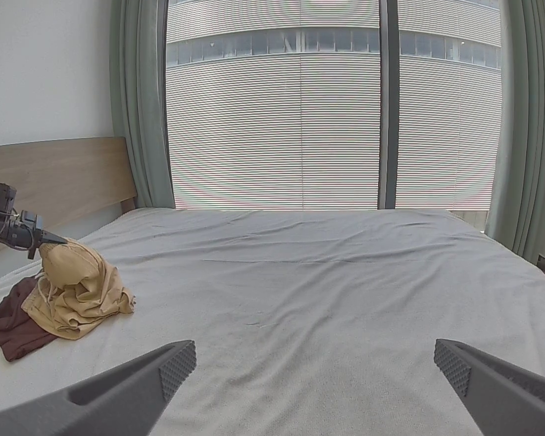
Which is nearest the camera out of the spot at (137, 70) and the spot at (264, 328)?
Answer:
the spot at (264, 328)
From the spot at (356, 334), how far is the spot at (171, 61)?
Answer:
1.85m
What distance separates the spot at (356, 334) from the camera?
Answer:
0.48m
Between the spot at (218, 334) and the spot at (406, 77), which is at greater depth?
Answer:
the spot at (406, 77)
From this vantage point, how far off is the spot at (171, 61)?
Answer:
1.50m
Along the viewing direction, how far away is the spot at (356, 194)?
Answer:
1.56m
